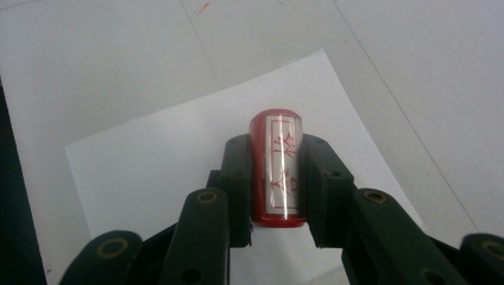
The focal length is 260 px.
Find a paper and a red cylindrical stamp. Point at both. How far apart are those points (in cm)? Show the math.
Paper: at (144, 163), depth ≈ 13.0 cm
Red cylindrical stamp: at (275, 125), depth ≈ 9.8 cm
Difference in the image plane ≈ 6.5 cm
Depth difference = 13.0 - 9.8 = 3.2 cm
Straight-line distance = √(difference in the image plane² + depth difference²) = √(6.5² + 3.2²) = 7.2 cm
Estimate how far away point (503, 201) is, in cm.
13.9
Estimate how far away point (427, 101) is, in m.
0.152
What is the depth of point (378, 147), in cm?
14.2
